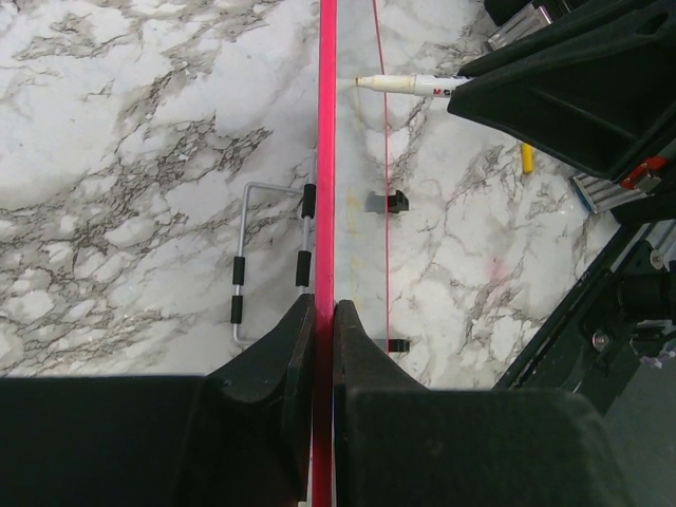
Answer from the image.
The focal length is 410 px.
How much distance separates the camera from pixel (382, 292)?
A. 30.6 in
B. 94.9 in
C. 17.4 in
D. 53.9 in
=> C
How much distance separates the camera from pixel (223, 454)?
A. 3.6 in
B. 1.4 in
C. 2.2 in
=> B
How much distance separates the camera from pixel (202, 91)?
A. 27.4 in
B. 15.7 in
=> B
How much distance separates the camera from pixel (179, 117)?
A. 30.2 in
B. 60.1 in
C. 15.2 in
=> C
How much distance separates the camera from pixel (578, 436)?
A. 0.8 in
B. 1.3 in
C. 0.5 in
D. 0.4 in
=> B
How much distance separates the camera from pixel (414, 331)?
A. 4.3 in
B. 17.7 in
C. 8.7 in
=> B
